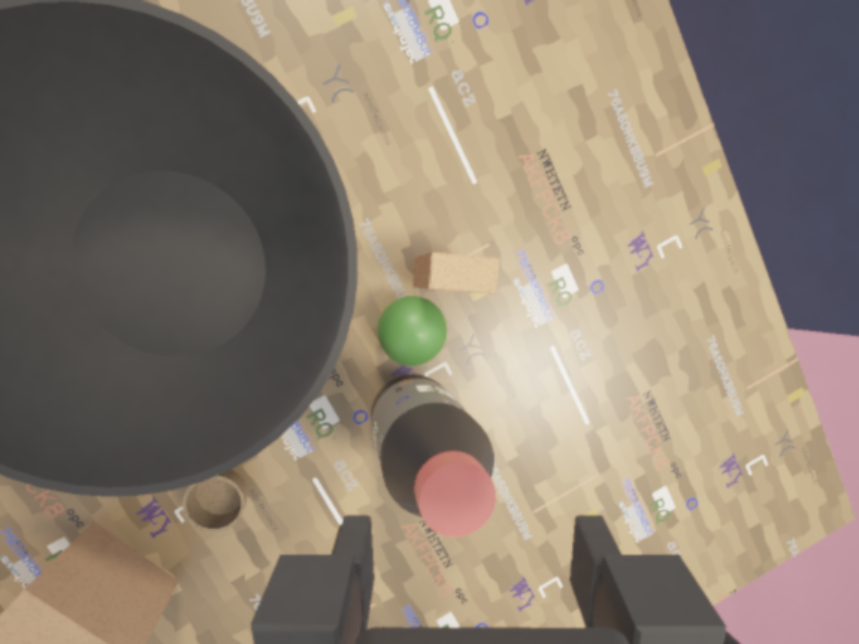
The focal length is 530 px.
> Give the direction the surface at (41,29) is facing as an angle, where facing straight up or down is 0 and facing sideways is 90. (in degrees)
78
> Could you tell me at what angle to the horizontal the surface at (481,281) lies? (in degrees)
0
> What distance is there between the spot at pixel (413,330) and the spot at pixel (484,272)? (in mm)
49
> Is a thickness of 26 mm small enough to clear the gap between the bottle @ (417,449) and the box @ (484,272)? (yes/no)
Yes
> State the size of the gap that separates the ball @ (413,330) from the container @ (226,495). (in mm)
112
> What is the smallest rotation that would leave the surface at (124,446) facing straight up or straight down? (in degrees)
66
